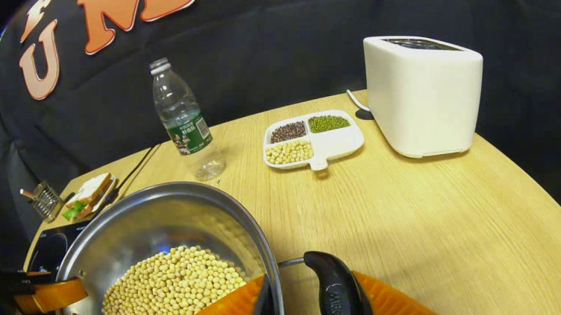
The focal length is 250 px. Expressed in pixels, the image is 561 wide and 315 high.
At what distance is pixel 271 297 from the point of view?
4.25 inches

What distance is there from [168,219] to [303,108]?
38.6 centimetres

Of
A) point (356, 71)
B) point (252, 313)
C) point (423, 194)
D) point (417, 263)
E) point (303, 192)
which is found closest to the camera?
point (252, 313)

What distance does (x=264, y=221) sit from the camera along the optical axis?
0.869ft

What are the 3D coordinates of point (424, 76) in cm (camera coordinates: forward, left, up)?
(20.2, -14.5, 9.9)

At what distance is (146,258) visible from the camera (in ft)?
0.754

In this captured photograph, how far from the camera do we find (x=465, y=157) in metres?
0.251

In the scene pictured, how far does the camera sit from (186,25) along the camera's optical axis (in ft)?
1.596

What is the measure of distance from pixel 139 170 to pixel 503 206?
0.658 m

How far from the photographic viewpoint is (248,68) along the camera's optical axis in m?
0.571

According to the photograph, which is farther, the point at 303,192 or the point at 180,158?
the point at 180,158

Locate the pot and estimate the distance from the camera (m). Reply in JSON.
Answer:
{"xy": [157, 219], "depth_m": 0.234}

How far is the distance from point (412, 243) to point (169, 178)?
414 millimetres

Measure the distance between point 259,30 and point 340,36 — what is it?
20.6 cm

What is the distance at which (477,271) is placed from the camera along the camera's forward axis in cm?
12.9

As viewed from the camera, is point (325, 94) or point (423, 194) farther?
point (325, 94)

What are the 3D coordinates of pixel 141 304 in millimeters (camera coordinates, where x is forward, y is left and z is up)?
(173, 155, -169)

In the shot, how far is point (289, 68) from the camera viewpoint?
22.70 inches
